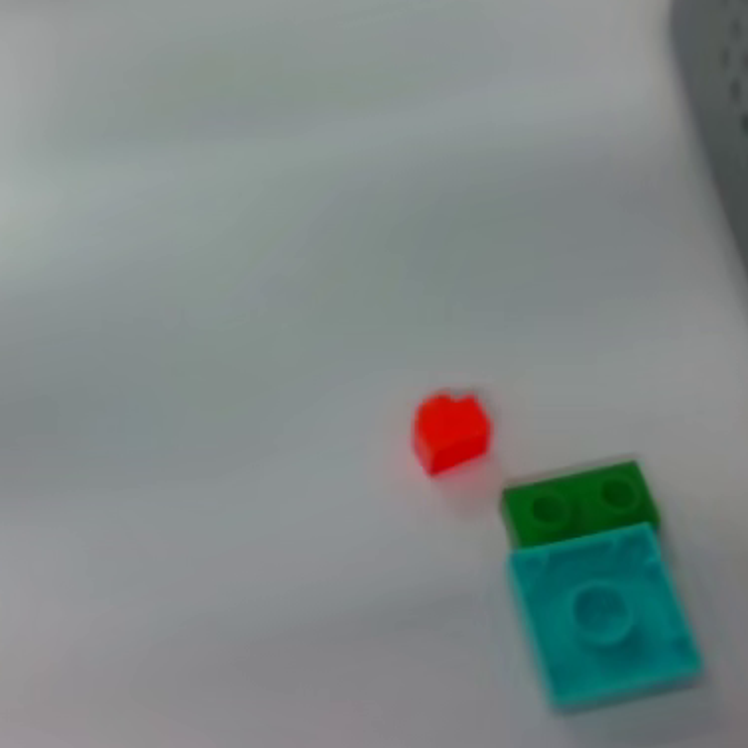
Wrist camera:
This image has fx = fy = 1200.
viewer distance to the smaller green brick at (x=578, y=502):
27 centimetres
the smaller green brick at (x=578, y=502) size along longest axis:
3 centimetres
